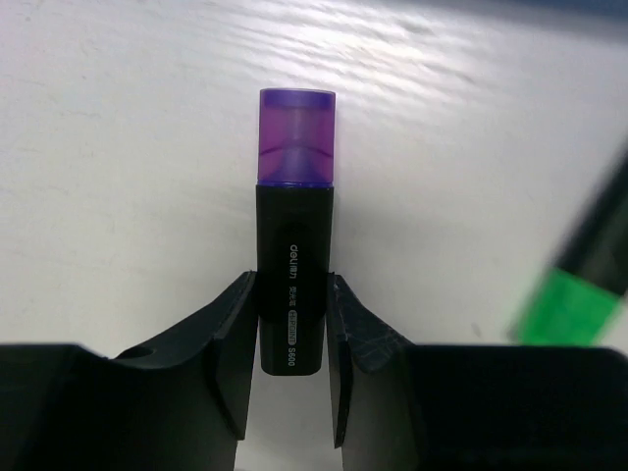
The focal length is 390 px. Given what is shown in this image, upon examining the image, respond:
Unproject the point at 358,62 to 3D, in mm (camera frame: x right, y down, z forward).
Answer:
(19, -64, 139)

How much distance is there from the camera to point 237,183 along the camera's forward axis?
5.99 inches

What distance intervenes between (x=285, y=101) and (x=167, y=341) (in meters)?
0.082

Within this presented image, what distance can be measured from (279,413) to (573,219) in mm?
147

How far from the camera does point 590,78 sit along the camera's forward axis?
5.30 inches

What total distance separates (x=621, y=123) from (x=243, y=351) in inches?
6.01

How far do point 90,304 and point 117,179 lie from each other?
0.058 metres

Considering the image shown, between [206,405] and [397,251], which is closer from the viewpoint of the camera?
[206,405]

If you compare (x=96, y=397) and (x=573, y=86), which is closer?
(x=96, y=397)

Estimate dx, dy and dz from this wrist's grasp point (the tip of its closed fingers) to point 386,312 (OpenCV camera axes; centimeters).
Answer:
(3.8, 1.4, 1.1)

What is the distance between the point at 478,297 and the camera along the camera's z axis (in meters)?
0.156

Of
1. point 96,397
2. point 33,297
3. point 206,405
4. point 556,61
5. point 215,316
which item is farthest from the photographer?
point 33,297

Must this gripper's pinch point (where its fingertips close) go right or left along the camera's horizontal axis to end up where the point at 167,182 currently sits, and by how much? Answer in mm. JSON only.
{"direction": "left", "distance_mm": 51}

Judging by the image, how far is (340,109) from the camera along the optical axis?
14.3 centimetres

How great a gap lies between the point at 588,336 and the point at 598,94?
8.7cm

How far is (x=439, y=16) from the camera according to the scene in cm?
13.4

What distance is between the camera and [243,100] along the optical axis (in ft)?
0.475

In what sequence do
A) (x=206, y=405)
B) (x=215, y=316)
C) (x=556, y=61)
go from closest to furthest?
(x=206, y=405) < (x=215, y=316) < (x=556, y=61)

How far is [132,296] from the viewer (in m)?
0.167

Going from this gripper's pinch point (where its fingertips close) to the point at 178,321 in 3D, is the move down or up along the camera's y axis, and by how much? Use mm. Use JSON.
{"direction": "down", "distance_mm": 19}

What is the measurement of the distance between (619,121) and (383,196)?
88 millimetres

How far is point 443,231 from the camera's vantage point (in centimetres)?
15.1

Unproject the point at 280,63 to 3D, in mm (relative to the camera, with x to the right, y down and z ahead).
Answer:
(-10, -65, 141)

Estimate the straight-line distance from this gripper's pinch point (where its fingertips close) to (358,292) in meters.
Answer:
0.029

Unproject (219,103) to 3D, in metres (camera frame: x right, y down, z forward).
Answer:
(-0.033, -0.052, 0.146)

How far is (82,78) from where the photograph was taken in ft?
0.483
